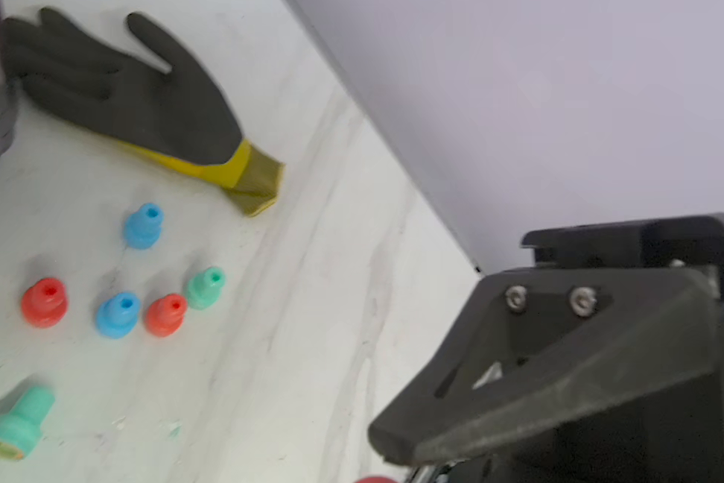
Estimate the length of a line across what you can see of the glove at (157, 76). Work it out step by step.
Physical size: about 10.7 cm
Edges: (122, 144), (176, 40)
Size in the image = sqrt((176 - 122)^2 + (144 - 40)^2) = 117 px
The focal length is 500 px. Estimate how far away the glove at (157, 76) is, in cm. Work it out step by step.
Distance = focal length * physical size / size in the image = 500 * 10.7 / 117 = 45.7 cm
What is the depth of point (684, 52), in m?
0.505
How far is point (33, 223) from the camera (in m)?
0.368
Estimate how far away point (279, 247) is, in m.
0.494
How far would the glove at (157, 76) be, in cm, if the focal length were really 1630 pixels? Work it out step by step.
Distance = focal length * physical size / size in the image = 1630 * 10.7 / 117 = 149.1 cm
